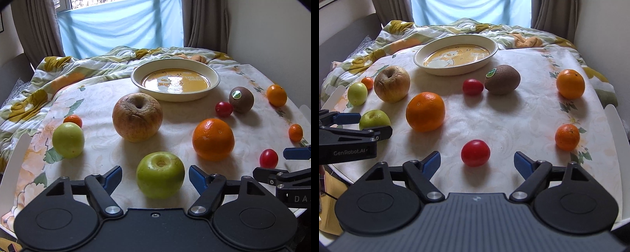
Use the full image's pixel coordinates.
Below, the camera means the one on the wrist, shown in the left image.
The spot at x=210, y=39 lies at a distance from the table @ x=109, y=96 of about 1384 millimetres.
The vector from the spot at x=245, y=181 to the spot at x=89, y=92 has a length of 369 millimetres.
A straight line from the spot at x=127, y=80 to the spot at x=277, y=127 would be 366 millimetres long.
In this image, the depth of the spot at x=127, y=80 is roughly 352 millimetres.
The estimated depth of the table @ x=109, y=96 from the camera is 305 millimetres.
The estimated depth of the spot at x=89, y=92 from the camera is 332 millimetres.
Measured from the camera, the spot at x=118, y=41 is 1227 millimetres away.
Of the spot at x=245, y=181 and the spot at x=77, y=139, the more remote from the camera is the spot at x=77, y=139.
